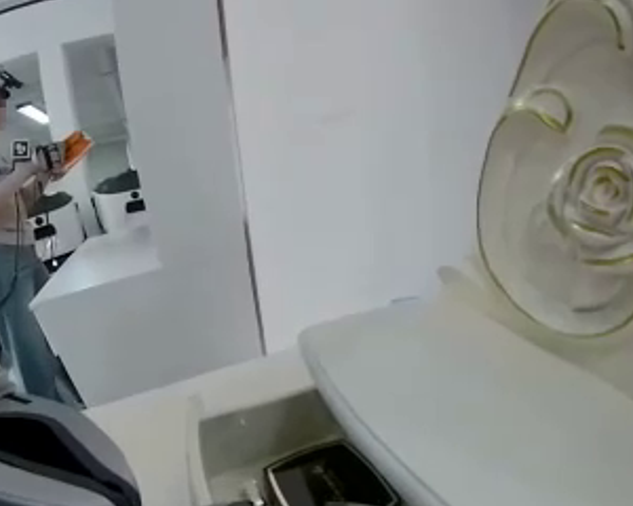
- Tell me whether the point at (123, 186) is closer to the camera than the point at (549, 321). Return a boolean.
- false
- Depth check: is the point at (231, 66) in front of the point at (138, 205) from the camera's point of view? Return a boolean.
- true
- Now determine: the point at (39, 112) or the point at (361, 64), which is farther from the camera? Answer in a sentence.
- Of the point at (39, 112) and the point at (361, 64), the one sitting further away is the point at (39, 112).
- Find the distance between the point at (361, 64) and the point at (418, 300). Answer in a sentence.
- As the crow flies, the point at (361, 64) to the point at (418, 300) is 26.3 centimetres.
